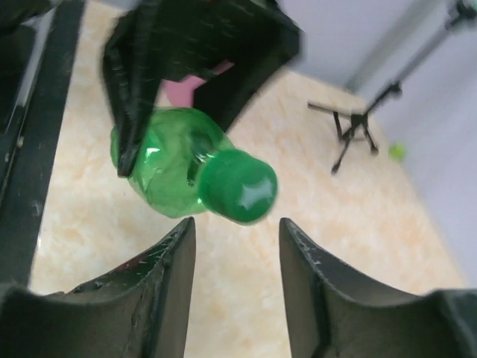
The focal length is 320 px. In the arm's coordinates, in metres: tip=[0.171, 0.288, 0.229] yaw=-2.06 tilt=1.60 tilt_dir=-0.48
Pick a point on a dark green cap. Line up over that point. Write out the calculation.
Dark green cap: pixel (238, 178)
Spot straight below the gripper: (238, 225)
Error right in the image ≈ -0.013 m
Error up in the image ≈ 0.003 m
Image right, in the arm's axes = (cos(yaw), sin(yaw)) = (cos(-2.06), sin(-2.06)) = (-0.470, -0.883)
Image up, in the arm's axes = (-sin(yaw), cos(yaw)) = (0.883, -0.470)
Move = error right × image right + error up × image up = -0.013 × (-0.470, -0.883) + 0.003 × (0.883, -0.470) = (0.009, 0.010) m
Target = tip + move = (0.171, 0.288) + (0.009, 0.010) = (0.180, 0.298) m
Length of the move = √(0.009² + 0.010²) = 0.013 m
Lined up to begin with (within 0.02 m)? 0.013 < 0.02, so yes
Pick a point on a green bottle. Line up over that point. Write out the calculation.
Green bottle: pixel (194, 175)
Spot straight below the gripper: (238, 225)
Error right in the image ≈ -0.023 m
Error up in the image ≈ 0.020 m
Image right, in the arm's axes = (cos(yaw), sin(yaw)) = (cos(-2.06), sin(-2.06)) = (-0.470, -0.883)
Image up, in the arm's axes = (-sin(yaw), cos(yaw)) = (0.883, -0.470)
Move = error right × image right + error up × image up = -0.023 × (-0.470, -0.883) + 0.020 × (0.883, -0.470) = (0.028, 0.011) m
Target = tip + move = (0.171, 0.288) + (0.028, 0.011) = (0.199, 0.299) m
Length of the move = √(0.028² + 0.011²) = 0.030 m
Lined up to begin with (within 0.02 m)? 0.030 ≥ 0.02, so no
